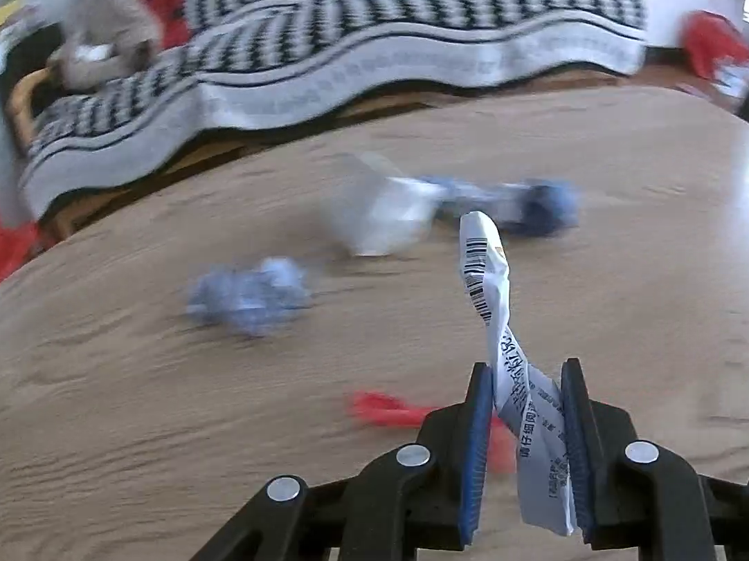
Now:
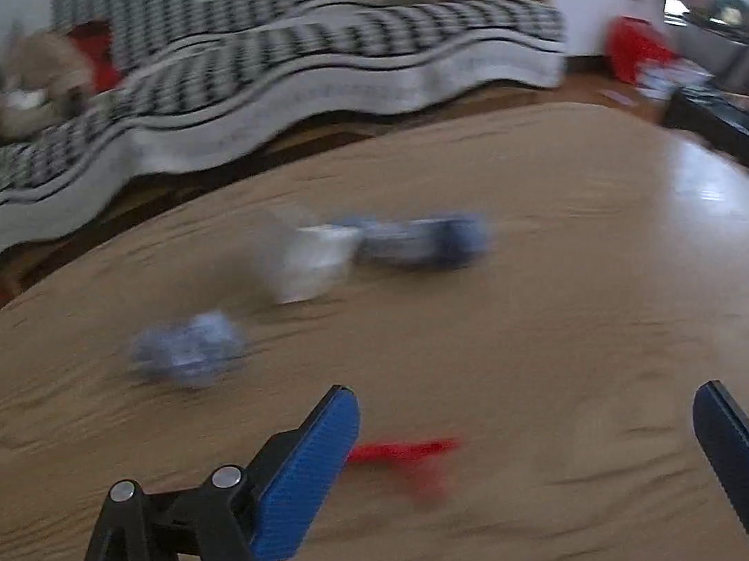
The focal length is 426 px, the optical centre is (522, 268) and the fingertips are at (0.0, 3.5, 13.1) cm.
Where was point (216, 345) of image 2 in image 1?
[282, 292]
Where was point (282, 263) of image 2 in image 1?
[365, 213]
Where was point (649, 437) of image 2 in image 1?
[729, 426]
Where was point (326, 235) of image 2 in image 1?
[414, 188]
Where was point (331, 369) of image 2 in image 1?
[404, 326]
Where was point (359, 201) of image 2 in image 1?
[438, 165]
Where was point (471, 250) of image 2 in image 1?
[560, 217]
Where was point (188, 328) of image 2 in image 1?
[255, 273]
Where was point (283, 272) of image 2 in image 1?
[364, 223]
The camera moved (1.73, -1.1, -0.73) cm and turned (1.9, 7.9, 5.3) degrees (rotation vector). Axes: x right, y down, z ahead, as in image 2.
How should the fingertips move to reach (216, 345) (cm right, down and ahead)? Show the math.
Same point in image 1: (282, 292)
Lens distortion: too large to triangulate
Estimated depth ≈ 19.3 cm
Right of the camera ≈ -17.4 cm
Down from the camera ≈ 4.4 cm
Offset = (right, down, depth) - fingertips = (-17.4, 4.4, 19.3) - (0.0, 3.5, 13.1) = (-17.4, 0.9, 6.2) cm
Between the fingers? no
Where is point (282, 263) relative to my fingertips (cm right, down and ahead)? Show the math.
Same point in image 1: (365, 213)
Lens distortion: too large to triangulate
Estimated depth ≈ 22.2 cm
Right of the camera ≈ -14.1 cm
Down from the camera ≈ -0.2 cm
Offset = (right, down, depth) - fingertips = (-14.1, -0.2, 22.2) - (0.0, 3.5, 13.1) = (-14.1, -3.7, 9.1) cm
Between the fingers? no
